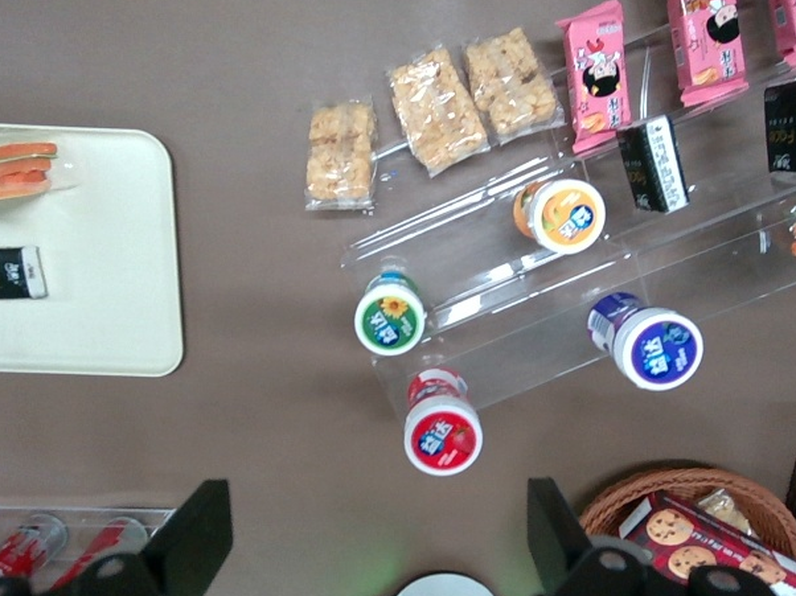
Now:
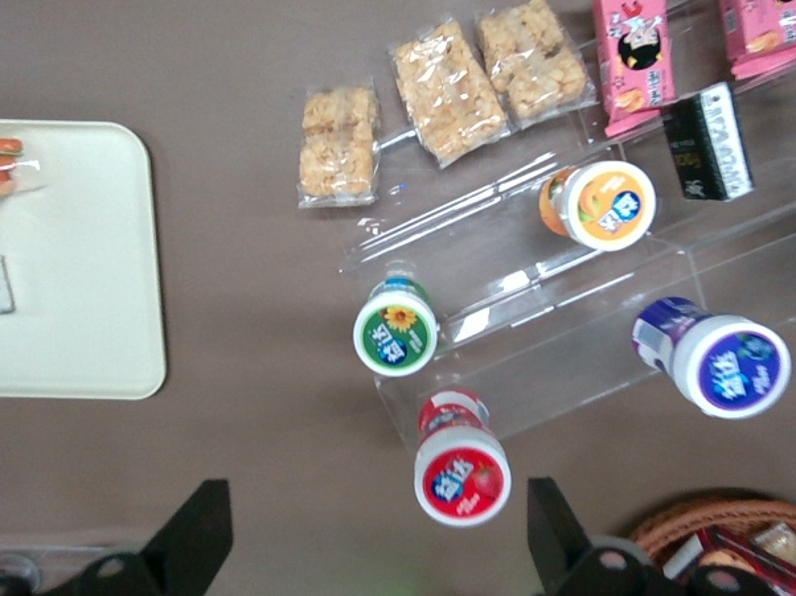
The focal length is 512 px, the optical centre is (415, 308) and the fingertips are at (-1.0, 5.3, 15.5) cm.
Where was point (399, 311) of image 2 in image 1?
[393, 301]
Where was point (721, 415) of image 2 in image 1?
[650, 388]
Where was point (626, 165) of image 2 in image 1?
[581, 184]
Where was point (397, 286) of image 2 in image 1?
[391, 279]
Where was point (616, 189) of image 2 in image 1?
[573, 203]
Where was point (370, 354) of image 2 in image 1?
[369, 337]
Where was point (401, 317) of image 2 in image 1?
[395, 306]
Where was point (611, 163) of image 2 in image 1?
[570, 181]
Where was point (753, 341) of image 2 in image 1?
[674, 329]
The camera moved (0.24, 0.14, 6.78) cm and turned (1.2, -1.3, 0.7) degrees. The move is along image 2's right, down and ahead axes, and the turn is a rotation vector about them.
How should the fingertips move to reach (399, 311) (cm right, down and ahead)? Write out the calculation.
Match in image 1: (393, 301)
Lens distortion: small
Without the rotation = (393, 301) rotated by (-1.2, 1.3, -0.7) degrees = (405, 312)
Disparity in x = 405 - 399 = 6 px, too small to triangulate
Estimated depth ≈ 32.7 cm
Right of the camera = (x - centre x) × depth / focal length = (399 - 415) × 32.7 / 512 = -1.0 cm
Down from the camera = (y - centre y) × depth / focal length = (311 - 308) × 32.7 / 512 = 0.2 cm
From the fingertips = (right, down, depth) - fingertips = (-1.0, 0.2, 32.7) - (-1.0, 5.3, 15.5) = (0.0, -5.1, 17.2) cm
Would closing now pinch that exact spot? no
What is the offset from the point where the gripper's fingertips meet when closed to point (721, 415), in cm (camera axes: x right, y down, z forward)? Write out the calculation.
Match in image 1: (650, 388)
Lens distortion: small
Without the rotation = (650, 388) rotated by (-1.2, 1.3, -0.7) degrees = (666, 397)
Disparity in x = 666 - 721 = -55 px
Pixels from centre = 666 - 415 = 251 px
Depth = (focal length × move right - pixels from centre × move ahead) / disparity = (512 × 0.24 - 251 × 6.78) / (-55) = (122.88 - 1701.78) / (-55) = -1578.9 / (-55) = 28.7 cm
Right of the camera ≈ 17.3 cm
Down from the camera ≈ 6.1 cm
From the fingertips = (right, down, depth) - fingertips = (17.3, 6.1, 28.7) - (-1.0, 5.3, 15.5) = (18.3, 0.8, 13.2) cm
Would closing now pinch that exact spot? no
